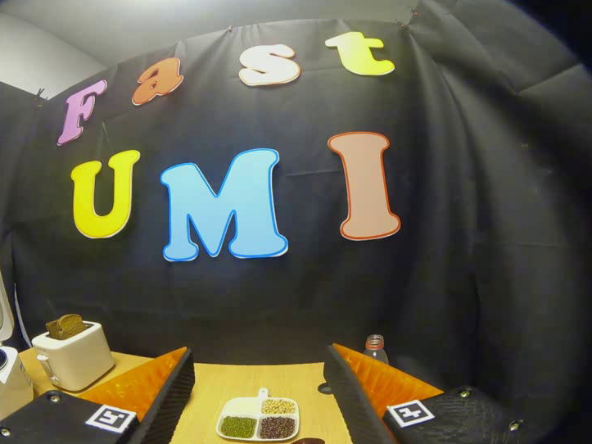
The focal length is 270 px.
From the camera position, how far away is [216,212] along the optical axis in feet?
2.17

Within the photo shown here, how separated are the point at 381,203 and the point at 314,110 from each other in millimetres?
343

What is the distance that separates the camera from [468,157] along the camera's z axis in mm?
567

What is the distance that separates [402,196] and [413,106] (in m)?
0.31

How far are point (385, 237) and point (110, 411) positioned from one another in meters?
0.66

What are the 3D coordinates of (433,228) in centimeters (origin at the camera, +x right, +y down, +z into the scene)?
(36.0, 1.1, 61.7)

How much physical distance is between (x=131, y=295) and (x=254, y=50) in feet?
3.33

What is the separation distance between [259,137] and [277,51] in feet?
1.34

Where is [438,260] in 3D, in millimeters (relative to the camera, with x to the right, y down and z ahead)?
(376, 105, 607)

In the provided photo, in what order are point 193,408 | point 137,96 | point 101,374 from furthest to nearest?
point 137,96 → point 101,374 → point 193,408

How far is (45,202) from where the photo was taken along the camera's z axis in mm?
665

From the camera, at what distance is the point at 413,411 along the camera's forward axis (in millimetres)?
63

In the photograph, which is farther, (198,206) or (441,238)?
(198,206)

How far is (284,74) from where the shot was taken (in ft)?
2.32

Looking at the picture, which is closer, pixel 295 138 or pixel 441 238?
pixel 441 238

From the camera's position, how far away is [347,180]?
643mm

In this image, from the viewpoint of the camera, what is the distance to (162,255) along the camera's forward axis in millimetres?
664

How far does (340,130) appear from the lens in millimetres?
663

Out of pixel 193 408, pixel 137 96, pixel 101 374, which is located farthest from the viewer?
pixel 137 96

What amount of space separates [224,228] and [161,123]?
45.4 cm

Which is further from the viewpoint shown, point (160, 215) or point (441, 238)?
point (160, 215)

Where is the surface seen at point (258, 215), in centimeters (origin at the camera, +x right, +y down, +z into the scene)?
(-9.4, -1.8, 65.3)

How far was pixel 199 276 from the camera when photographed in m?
0.66
